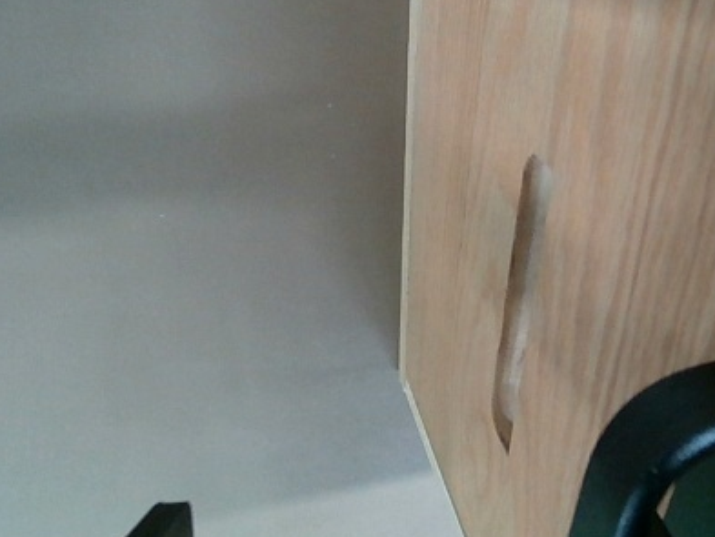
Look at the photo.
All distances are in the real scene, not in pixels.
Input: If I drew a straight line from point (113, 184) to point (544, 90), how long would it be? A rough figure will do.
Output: 22 cm.
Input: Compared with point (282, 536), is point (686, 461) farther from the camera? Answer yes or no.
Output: No.
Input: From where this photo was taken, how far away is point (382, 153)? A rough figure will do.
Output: 37 cm.
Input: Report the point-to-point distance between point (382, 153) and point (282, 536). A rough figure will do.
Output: 30 cm.
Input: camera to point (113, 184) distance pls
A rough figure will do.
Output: 35 cm.
